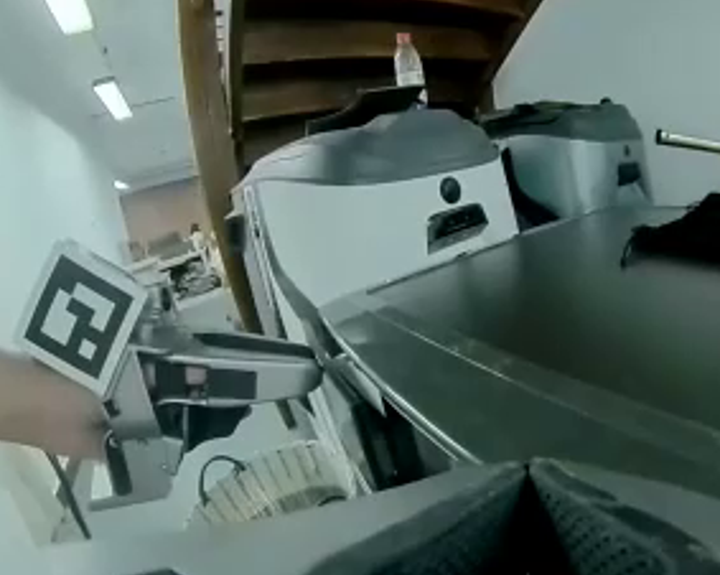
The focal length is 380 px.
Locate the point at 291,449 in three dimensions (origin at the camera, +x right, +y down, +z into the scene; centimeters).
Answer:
(-19.2, 40.5, 101.7)

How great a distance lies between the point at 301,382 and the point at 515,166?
1.09 m

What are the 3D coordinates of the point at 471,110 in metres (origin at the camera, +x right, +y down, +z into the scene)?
(0.529, -0.940, 1.873)

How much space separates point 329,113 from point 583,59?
112.7 centimetres

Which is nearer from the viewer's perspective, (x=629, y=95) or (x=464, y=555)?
(x=464, y=555)

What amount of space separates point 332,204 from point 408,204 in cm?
13.0

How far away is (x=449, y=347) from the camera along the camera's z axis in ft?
0.81

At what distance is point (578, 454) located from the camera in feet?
0.40

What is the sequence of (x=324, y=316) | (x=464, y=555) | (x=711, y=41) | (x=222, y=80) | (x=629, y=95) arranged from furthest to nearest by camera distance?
(x=222, y=80), (x=629, y=95), (x=711, y=41), (x=324, y=316), (x=464, y=555)

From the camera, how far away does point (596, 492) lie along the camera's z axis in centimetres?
7.3

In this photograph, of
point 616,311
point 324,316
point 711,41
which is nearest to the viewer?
point 616,311

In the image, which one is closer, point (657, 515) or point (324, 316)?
point (657, 515)

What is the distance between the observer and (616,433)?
0.12m

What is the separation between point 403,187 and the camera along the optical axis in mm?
679

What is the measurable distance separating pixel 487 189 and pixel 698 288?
1.972ft

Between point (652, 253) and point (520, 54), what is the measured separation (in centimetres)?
166.7

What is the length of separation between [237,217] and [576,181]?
916mm

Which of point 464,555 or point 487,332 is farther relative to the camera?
point 487,332

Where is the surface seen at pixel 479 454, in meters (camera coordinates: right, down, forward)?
(0.044, 0.069, 0.147)

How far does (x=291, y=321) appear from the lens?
85.7 cm

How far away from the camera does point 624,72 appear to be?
1.11m

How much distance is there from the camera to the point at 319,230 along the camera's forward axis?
700mm

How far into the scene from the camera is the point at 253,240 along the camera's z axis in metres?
0.94
